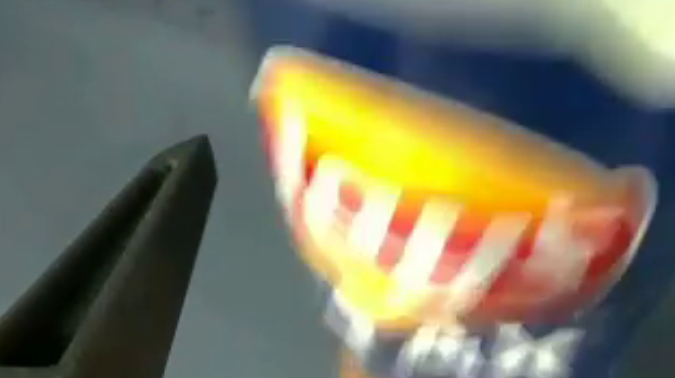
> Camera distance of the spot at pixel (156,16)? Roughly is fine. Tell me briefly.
I'd say 36 cm.
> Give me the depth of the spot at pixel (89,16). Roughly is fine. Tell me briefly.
Looks like 36 cm.
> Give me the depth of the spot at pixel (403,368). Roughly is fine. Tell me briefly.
It's 11 cm away.
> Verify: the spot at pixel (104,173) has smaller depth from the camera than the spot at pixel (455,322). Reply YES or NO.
NO
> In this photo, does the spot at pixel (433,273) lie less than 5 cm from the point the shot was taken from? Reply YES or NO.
NO
